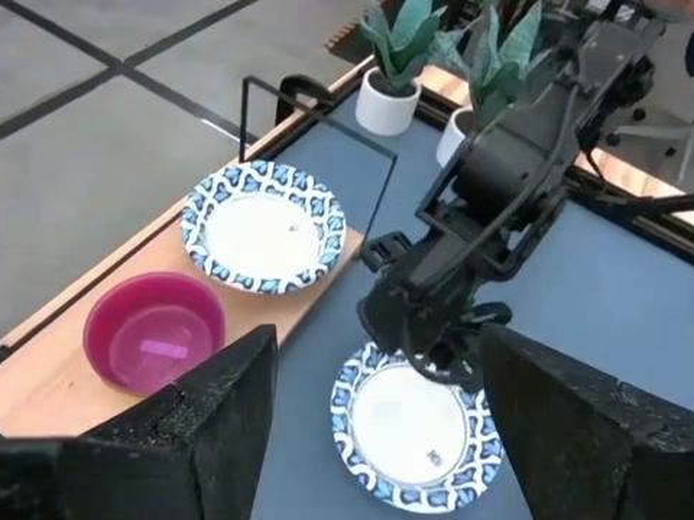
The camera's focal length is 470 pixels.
Lining my fingers up with the magenta bowl at (153, 324) takes a sideways move of 187 mm left.
The axial distance from the jaws to the magenta bowl at (153, 324) is 304 mm.
